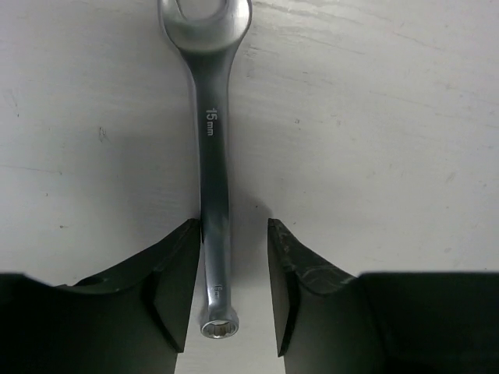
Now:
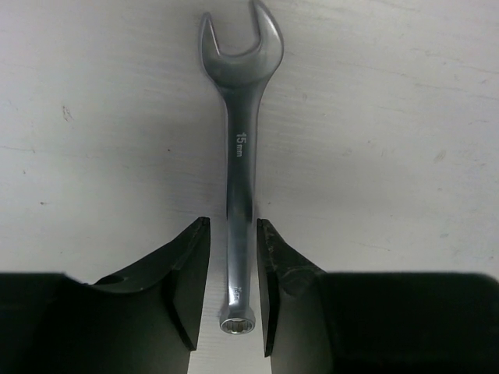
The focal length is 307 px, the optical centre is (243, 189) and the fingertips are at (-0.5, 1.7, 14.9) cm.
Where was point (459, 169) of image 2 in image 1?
[465, 189]
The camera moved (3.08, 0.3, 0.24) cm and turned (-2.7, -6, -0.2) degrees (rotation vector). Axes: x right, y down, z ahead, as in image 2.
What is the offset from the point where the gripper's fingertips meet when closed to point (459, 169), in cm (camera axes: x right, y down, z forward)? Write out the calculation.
In image 1: (465, 189)
Lens distortion: small
Corrected for the turn = (465, 189) rotated by (2.7, 6, 0.2) degrees = (519, 175)
Parallax in x = 519 − 459 = 60 px
Pixels from centre = 519 − 243 = 276 px
Depth = (focal length × move right − pixels from centre × move ahead) / parallax = (307 × 3.08 − 276 × 0.24) / 60 = (945.56 − 66.24) / 60 = 879.32 / 60 = 14.7 cm
Right of the camera ≈ 10.5 cm
Down from the camera ≈ -1.0 cm
Offset = (right, down, depth) − fingertips = (10.5, -1.0, 14.7) − (-0.5, 1.7, 14.9) = (11.0, -2.7, -0.2) cm
Would the fingertips close on that exact spot? no
